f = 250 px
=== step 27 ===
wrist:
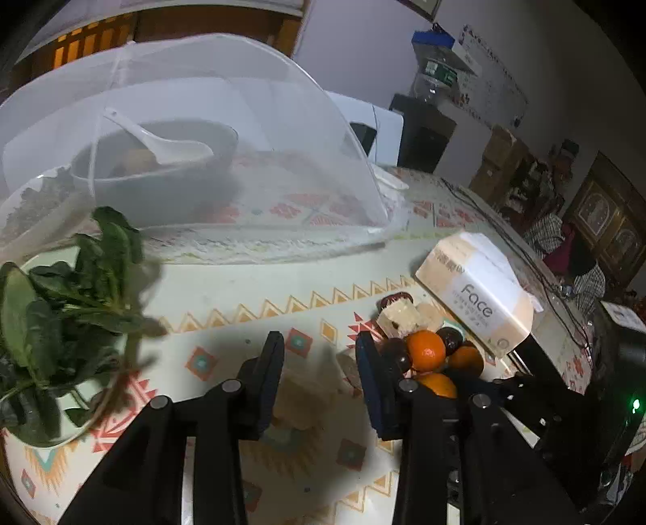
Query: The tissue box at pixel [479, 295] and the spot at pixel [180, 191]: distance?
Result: roughly 27.6 centimetres
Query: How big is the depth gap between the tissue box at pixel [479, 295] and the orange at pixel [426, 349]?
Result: roughly 3.7 centimetres
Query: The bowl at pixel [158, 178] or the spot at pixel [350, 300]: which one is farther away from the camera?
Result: the spot at pixel [350, 300]
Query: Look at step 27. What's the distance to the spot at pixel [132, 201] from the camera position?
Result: roughly 13.7 centimetres
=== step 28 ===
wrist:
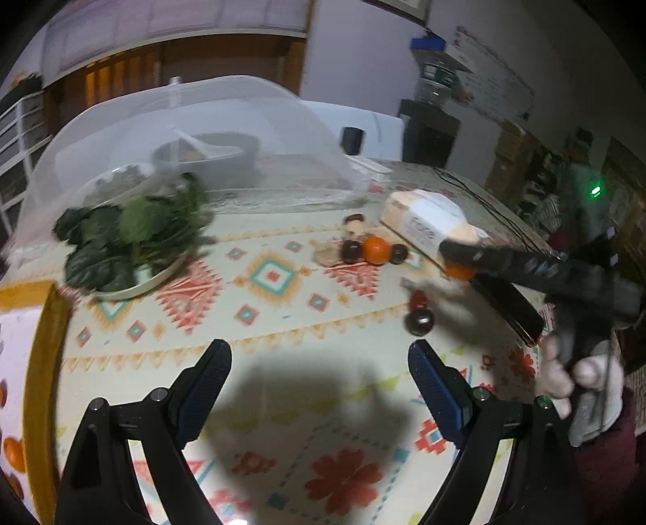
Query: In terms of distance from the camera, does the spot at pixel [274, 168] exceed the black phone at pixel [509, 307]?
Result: yes
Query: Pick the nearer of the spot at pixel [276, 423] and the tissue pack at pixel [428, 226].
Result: the spot at pixel [276, 423]
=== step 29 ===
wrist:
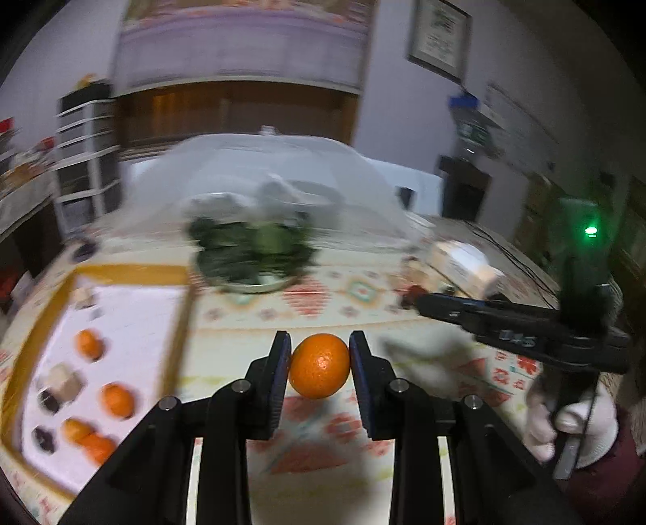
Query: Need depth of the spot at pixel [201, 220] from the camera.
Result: roughly 35.2 centimetres
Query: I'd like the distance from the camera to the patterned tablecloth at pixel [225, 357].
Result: roughly 25.2 centimetres
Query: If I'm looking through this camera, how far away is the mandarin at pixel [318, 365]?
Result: roughly 11.1 centimetres
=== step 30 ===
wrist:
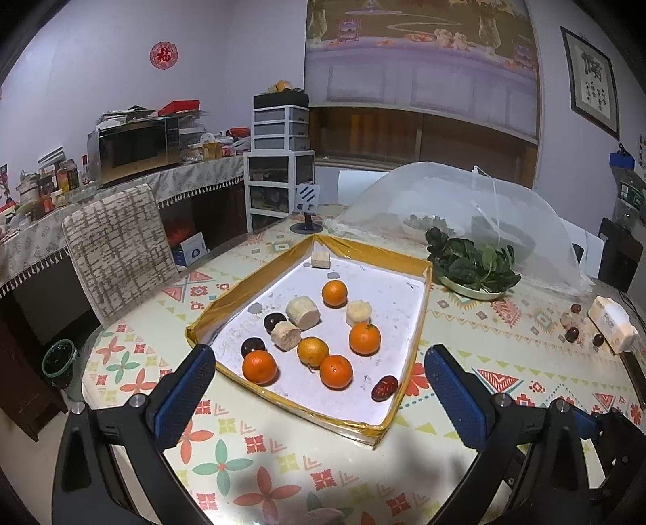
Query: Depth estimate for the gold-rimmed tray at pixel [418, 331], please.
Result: roughly 26.3 centimetres
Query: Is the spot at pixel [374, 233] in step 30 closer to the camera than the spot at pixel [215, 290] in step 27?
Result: no
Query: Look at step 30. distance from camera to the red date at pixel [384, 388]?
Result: roughly 21.4 centimetres
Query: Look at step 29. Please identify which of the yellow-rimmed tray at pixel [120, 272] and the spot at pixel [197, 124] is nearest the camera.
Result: the yellow-rimmed tray at pixel [120, 272]
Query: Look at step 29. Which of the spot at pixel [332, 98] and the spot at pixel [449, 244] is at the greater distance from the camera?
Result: the spot at pixel [332, 98]
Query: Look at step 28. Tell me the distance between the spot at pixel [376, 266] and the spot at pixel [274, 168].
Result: roughly 20.5 centimetres
